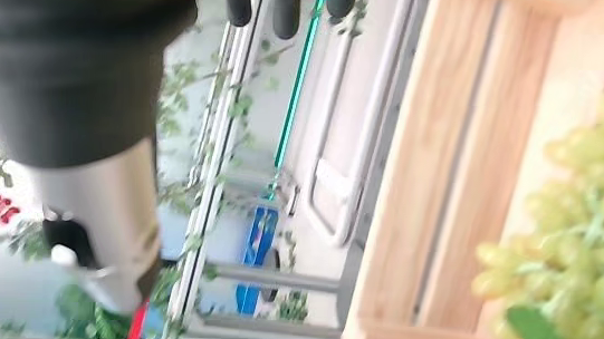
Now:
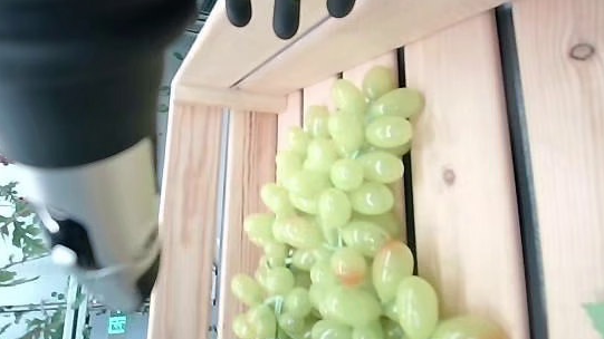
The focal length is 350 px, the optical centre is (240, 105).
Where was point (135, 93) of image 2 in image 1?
on the gripper
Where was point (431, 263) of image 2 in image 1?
out of view
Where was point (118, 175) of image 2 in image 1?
on the gripper
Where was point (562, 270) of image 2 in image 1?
out of view
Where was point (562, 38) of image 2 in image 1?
out of view
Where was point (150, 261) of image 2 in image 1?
on the gripper
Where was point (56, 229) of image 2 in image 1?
on the gripper
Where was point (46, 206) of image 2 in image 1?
on the gripper
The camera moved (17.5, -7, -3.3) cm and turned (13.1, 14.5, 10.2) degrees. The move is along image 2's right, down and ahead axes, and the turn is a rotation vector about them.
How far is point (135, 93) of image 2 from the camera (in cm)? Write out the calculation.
Same point in image 1: it moves with the camera, so can't triangulate
Estimated depth ~ 6.1 cm
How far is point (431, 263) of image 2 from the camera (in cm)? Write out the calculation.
Same point in image 1: out of view, so can't triangulate
Estimated depth ~ 20.1 cm
